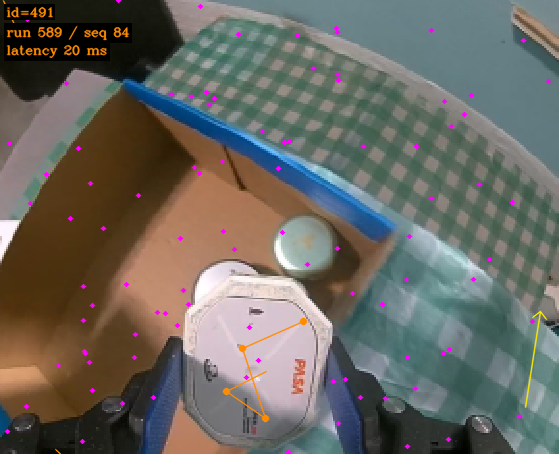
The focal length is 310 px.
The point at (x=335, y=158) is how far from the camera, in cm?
about 64.7 cm
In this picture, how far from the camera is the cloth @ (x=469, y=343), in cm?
about 23.7 cm
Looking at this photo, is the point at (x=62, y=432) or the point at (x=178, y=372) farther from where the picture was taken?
the point at (x=178, y=372)
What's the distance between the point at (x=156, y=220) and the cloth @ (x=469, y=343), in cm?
about 32.2 cm
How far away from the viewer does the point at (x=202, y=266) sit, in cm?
about 27.2 cm
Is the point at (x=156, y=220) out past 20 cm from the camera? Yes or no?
yes
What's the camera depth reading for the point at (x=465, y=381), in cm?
about 22.8 cm
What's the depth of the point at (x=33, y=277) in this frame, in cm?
about 21.4 cm
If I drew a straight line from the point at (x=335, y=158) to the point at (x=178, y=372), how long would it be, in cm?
about 60.7 cm
